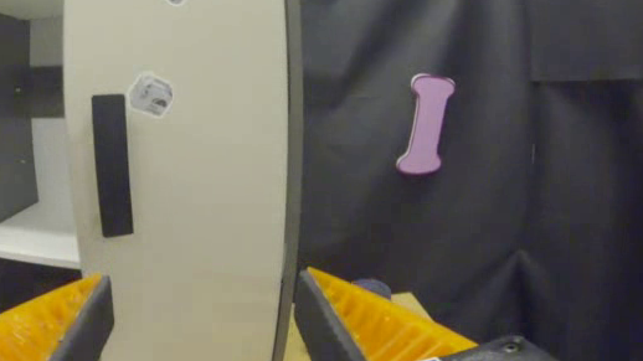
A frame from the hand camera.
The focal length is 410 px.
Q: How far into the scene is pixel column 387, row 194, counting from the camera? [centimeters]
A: 103.7 centimeters or so.
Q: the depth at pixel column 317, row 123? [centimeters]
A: About 95.8 centimeters.
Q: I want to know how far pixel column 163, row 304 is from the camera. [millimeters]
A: I'd estimate 423 millimeters.
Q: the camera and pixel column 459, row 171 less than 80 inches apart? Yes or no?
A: Yes.
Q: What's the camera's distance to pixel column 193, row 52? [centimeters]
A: Approximately 36.5 centimeters.
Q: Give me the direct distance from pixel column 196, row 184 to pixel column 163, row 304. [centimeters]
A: Close to 17.3 centimeters.
